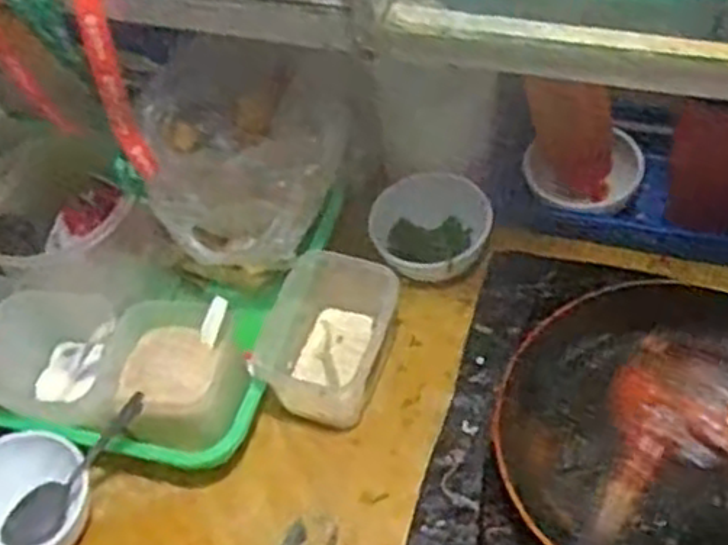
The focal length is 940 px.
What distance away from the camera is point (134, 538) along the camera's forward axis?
652 mm

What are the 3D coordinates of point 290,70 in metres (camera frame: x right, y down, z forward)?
(-0.056, -0.159, 0.753)

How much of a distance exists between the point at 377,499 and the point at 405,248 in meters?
0.21

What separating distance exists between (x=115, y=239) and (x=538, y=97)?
1.112 ft

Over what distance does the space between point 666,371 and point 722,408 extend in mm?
27

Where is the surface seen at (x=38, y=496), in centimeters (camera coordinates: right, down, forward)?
(-22.1, 15.4, 66.6)

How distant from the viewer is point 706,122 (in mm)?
687

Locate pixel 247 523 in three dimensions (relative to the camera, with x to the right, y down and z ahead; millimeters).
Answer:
(-79, 172, 650)

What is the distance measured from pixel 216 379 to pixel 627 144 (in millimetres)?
359

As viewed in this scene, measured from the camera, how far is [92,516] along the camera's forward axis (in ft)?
2.17

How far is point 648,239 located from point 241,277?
0.32 metres

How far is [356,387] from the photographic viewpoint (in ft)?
2.09

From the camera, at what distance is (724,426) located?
0.34 m

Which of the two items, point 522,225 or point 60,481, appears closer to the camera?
point 60,481

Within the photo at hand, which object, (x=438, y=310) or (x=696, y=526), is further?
(x=438, y=310)

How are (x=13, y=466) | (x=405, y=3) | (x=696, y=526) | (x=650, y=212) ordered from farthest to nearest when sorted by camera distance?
(x=650, y=212) > (x=13, y=466) > (x=696, y=526) > (x=405, y=3)

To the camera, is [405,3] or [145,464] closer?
[405,3]

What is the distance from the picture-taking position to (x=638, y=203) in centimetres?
72.8

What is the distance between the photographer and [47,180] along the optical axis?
2.525 ft

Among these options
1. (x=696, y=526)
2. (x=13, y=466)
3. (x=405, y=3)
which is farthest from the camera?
(x=13, y=466)

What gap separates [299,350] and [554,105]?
0.900 feet

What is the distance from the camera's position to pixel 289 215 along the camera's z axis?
666mm

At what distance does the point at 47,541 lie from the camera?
647mm
